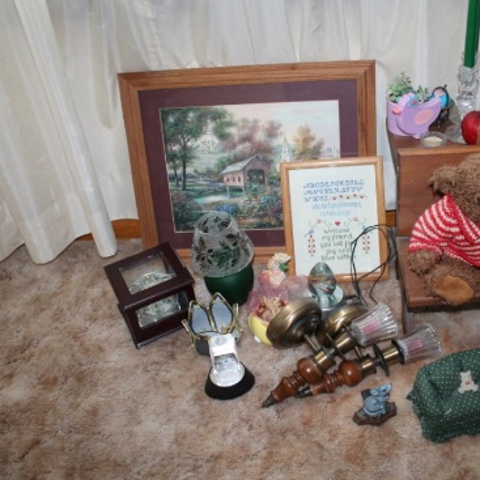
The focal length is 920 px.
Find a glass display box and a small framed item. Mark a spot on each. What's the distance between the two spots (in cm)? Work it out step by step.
Glass display box: at (152, 292), depth ≈ 204.1 cm
Small framed item: at (334, 215), depth ≈ 217.6 cm
Offset in the image plane ≈ 44.0 cm
Depth offset = 217.6 - 204.1 = 13.5 cm
Distance = √(offset in the image plane² + depth offset²) = √(44.0² + 13.5²) = 46.0 cm
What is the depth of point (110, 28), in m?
2.108
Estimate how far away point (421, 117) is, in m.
2.017
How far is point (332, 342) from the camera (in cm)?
196.0
